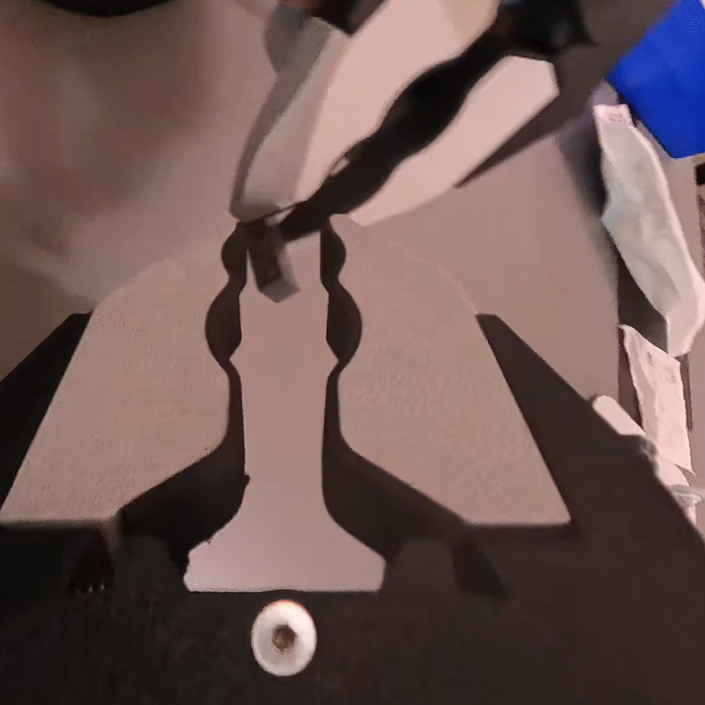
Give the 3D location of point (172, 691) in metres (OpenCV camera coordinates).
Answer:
(-0.016, 0.028, 0.050)

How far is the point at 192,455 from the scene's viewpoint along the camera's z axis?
7.1cm

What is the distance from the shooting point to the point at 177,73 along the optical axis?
0.219 meters

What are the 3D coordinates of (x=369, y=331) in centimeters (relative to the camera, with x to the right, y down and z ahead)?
(0.2, -0.4, 9.3)

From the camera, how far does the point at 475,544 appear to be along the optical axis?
0.227ft

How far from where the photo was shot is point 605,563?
0.068 meters

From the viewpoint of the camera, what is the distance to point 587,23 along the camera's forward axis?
13.7 cm

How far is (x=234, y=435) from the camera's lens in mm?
75

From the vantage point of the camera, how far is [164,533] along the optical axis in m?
0.070

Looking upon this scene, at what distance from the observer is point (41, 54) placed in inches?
7.03

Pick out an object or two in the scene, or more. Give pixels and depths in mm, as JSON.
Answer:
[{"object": "brick", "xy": [272, 267], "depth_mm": 136}]
